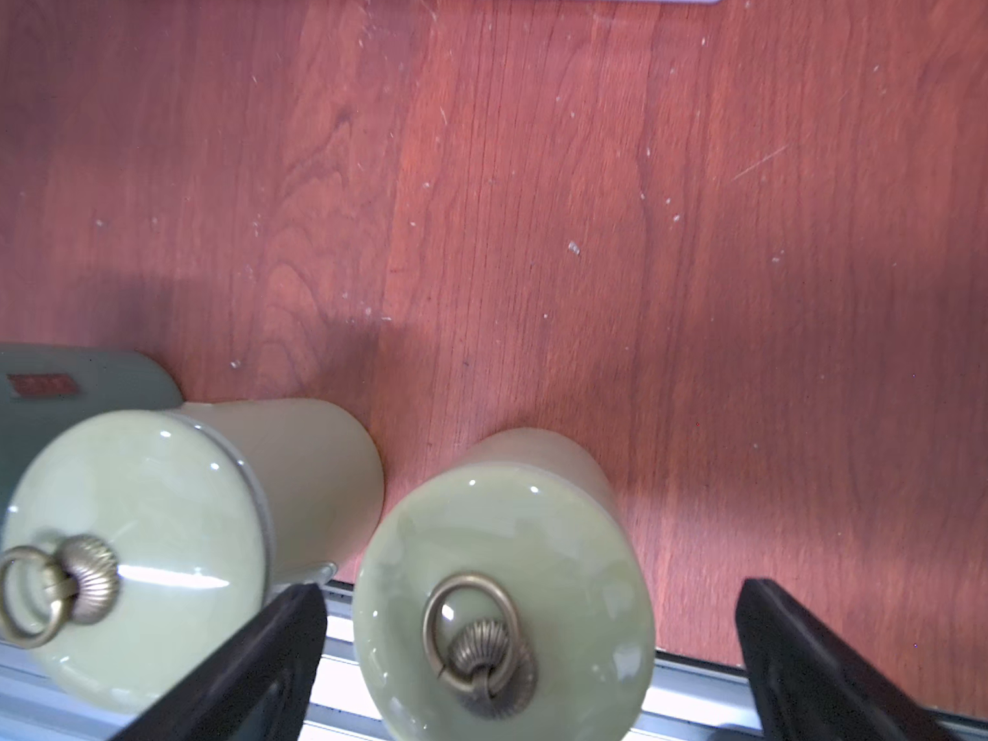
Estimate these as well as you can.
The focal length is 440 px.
three-part end effector move to the olive-green glazed tea canister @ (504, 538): Left by 0.008 meters / up by 0.008 meters / forward by 0.011 meters.
